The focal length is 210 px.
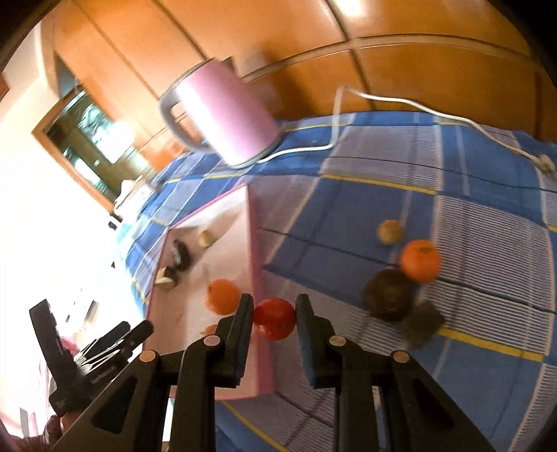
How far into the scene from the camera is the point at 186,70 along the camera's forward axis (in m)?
0.47

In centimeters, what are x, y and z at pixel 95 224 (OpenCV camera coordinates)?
(-214.2, -22.4, 189.5)

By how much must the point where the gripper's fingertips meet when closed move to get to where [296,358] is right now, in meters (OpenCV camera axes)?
(0.019, 0.068, 0.043)

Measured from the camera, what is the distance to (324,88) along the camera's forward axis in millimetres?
369

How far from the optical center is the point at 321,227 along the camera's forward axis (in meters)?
0.25

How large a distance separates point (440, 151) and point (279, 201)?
259 millimetres

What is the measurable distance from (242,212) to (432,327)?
0.29 meters

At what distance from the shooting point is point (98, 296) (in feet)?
6.18

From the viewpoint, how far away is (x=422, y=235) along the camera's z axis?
18.3 centimetres

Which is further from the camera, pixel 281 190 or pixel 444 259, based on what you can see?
pixel 281 190

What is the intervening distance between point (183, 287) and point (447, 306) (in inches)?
13.11

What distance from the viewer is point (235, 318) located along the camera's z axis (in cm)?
8.9

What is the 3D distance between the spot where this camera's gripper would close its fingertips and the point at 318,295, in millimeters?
85

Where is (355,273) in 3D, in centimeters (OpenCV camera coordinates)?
(7.9, 3.0, 19.7)

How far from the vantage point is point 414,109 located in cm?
27.4

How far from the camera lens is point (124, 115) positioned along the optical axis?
0.88m

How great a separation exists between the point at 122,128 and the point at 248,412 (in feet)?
5.49

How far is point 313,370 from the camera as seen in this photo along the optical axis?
63 millimetres

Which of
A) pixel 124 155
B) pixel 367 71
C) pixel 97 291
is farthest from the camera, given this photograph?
pixel 124 155

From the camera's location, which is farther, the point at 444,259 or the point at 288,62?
the point at 288,62

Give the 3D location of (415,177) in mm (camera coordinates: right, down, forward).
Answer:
(181, -84, 221)

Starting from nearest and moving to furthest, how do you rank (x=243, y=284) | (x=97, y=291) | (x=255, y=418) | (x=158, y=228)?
(x=255, y=418) → (x=243, y=284) → (x=158, y=228) → (x=97, y=291)

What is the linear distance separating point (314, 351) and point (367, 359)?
0.02 meters

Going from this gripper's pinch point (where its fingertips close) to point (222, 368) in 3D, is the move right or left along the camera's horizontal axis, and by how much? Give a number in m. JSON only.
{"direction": "left", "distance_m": 0.019}

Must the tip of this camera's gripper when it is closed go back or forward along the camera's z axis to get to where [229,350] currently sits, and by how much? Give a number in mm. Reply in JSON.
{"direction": "back", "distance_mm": 58}

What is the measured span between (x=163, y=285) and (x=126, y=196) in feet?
1.78

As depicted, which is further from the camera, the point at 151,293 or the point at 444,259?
the point at 151,293
